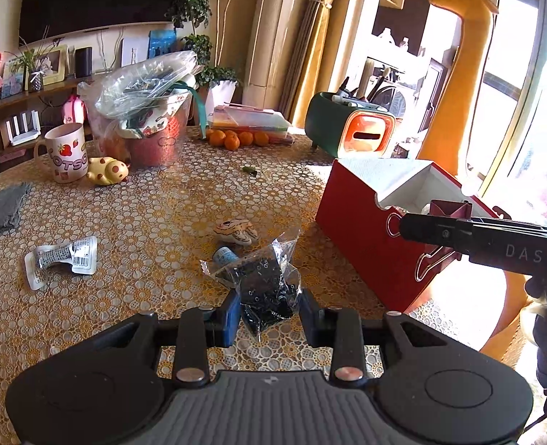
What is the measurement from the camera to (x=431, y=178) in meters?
0.494

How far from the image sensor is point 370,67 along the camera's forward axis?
160.1 centimetres

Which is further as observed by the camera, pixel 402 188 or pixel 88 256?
pixel 402 188

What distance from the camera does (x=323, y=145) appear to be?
0.620 m

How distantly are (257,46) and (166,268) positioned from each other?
1.766 m

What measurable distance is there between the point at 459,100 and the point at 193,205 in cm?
84.7

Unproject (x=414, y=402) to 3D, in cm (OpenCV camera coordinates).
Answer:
(3.1, 3.8, 4.2)

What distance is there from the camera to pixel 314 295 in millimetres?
314

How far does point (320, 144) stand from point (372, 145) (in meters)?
0.138

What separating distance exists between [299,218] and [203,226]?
5.99 inches

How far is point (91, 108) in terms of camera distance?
362mm

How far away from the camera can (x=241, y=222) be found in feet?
1.142

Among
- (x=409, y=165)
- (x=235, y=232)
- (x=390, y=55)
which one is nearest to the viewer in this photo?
(x=235, y=232)

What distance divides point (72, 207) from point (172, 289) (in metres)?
0.246

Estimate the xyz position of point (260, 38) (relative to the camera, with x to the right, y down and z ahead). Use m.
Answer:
(-0.082, -1.236, 1.512)

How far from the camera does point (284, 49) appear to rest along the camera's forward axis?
1.535m

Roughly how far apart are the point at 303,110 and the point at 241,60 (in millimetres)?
606

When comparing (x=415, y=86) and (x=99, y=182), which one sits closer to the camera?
(x=99, y=182)

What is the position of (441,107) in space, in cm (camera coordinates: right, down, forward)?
(55.3, -38.2, 70.7)

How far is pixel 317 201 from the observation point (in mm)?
482

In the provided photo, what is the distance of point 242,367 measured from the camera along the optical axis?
0.748 feet

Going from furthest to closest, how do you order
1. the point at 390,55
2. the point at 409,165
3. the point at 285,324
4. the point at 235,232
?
the point at 390,55 → the point at 409,165 → the point at 235,232 → the point at 285,324

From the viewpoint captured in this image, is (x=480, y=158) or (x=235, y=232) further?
(x=480, y=158)
